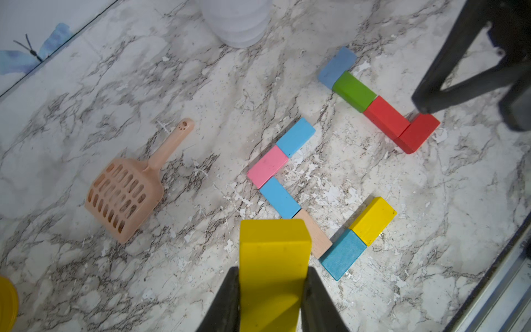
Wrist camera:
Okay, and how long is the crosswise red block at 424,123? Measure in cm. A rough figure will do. 6 cm
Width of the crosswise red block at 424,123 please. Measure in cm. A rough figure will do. 3 cm
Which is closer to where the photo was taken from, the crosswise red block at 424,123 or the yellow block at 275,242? the yellow block
